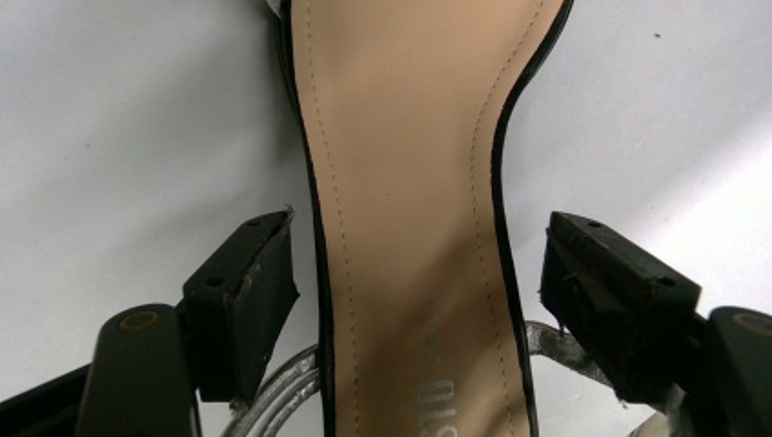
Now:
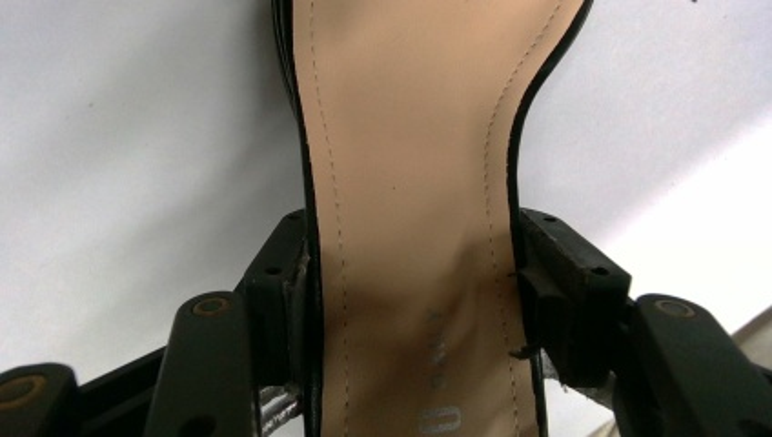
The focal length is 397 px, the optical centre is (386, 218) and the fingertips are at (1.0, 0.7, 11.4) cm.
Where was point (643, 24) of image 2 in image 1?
[611, 58]
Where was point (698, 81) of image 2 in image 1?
[668, 109]
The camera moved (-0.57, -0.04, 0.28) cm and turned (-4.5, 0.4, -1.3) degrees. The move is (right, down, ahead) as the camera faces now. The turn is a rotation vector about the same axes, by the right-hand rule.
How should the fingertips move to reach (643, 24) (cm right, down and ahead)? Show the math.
Same point in image 1: (611, 58)
Lens distortion: small
Corrected for the turn = (611, 58) rotated by (4.5, -0.4, 1.3) degrees = (619, 27)
Disparity in x = 619 − 643 = -24 px
Pixels from centre = 619 − 386 = 233 px
Depth = (focal length × move right − pixels from centre × move ahead) ÷ disparity = (397 × (-0.57) − 233 × 0.28) ÷ (-24) = (-226.29 − 65.24) ÷ (-24) = -291.53 ÷ (-24) = 12.1 cm
Right of the camera = (x − centre x) × depth ÷ focal length = (643 − 386) × 12.1 ÷ 397 = 7.8 cm
Down from the camera = (y − centre y) × depth ÷ focal length = (24 − 218) × 12.1 ÷ 397 = -5.9 cm
Offset = (right, down, depth) − fingertips = (7.8, -5.9, 12.1) − (1.0, 0.7, 11.4) = (6.8, -6.6, 0.7) cm
Between the fingers? no
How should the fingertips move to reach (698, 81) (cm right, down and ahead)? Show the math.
Same point in image 1: (668, 109)
Lens distortion: small
Corrected for the turn = (668, 109) rotated by (4.5, -0.4, 1.3) degrees = (673, 82)
Disparity in x = 673 − 698 = -25 px
Pixels from centre = 673 − 386 = 287 px
Depth = (focal length × move right − pixels from centre × move ahead) ÷ disparity = (397 × (-0.57) − 287 × 0.28) ÷ (-25) = (-226.29 − 80.36) ÷ (-25) = -306.65 ÷ (-25) = 12.3 cm
Right of the camera = (x − centre x) × depth ÷ focal length = (698 − 386) × 12.3 ÷ 397 = 9.7 cm
Down from the camera = (y − centre y) × depth ÷ focal length = (81 − 218) × 12.3 ÷ 397 = -4.2 cm
Offset = (right, down, depth) − fingertips = (9.7, -4.2, 12.3) − (1.0, 0.7, 11.4) = (8.7, -4.9, 0.9) cm
Between the fingers? no
